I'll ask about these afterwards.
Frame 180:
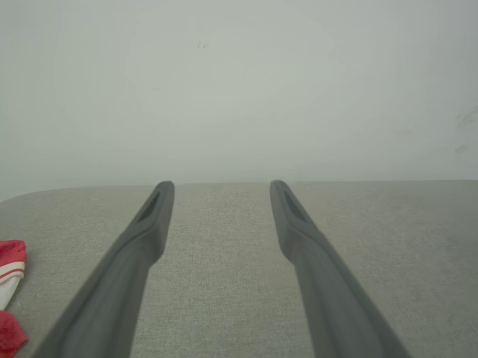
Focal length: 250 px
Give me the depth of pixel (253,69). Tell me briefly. Approximately 54.6 centimetres.
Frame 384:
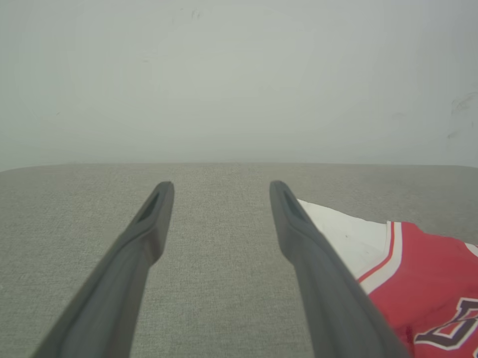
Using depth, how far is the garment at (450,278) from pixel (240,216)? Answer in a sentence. It comes to 22.1 centimetres.
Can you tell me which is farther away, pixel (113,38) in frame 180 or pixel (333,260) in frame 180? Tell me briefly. pixel (113,38) in frame 180
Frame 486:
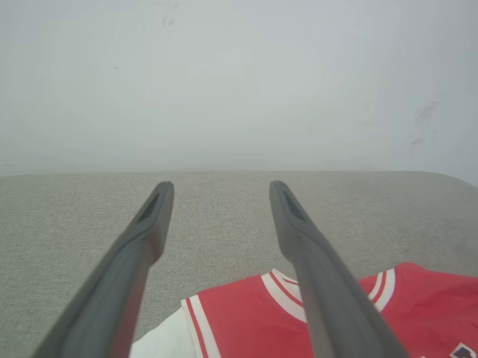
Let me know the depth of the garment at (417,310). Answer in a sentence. The depth is 21.4 centimetres.
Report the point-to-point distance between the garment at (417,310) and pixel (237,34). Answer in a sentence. It's about 53.7 centimetres.
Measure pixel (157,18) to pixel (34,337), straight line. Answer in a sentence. It comes to 52.2 centimetres.
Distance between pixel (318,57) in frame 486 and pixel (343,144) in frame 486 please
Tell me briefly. Roughly 26.0 centimetres in a straight line.
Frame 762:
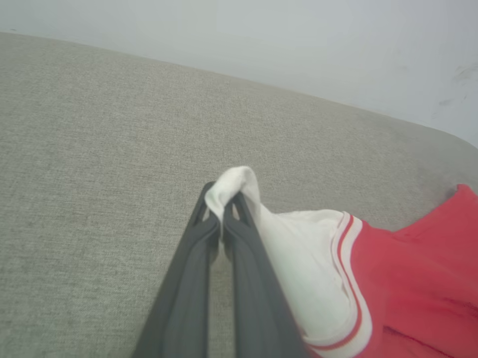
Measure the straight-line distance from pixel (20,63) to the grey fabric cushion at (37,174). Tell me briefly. About 20.3 centimetres, straight-line.
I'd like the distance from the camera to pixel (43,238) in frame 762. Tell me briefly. Roughly 15.3 centimetres from the viewpoint.
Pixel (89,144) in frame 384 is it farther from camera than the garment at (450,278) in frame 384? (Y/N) Y
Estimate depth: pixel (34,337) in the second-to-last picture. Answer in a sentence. Pixel (34,337) in the second-to-last picture sits about 18.9 centimetres away.
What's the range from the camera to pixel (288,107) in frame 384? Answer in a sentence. It's about 59.8 centimetres away.
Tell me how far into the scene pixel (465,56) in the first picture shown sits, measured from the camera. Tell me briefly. Roughly 59.4 centimetres from the viewpoint.
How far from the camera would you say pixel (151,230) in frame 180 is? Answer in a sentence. Its depth is about 7.9 centimetres.
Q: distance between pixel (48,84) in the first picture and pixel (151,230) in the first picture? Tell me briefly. Roughly 62.0 centimetres.
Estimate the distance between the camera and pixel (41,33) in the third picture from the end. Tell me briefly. Approximately 44.0 centimetres.
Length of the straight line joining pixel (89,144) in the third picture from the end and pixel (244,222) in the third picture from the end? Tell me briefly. approx 46.8 centimetres
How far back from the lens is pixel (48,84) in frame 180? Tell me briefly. Around 50.2 centimetres.
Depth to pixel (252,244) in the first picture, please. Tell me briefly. Around 31.7 centimetres.
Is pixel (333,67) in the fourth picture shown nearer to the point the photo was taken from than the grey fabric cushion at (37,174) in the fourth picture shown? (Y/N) N
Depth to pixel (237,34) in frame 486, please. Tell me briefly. Somewhere near 50.2 centimetres.
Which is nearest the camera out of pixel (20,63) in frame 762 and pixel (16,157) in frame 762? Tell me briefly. pixel (16,157) in frame 762
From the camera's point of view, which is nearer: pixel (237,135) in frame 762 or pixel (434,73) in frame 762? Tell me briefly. Pixel (237,135) in frame 762, by the look of it.
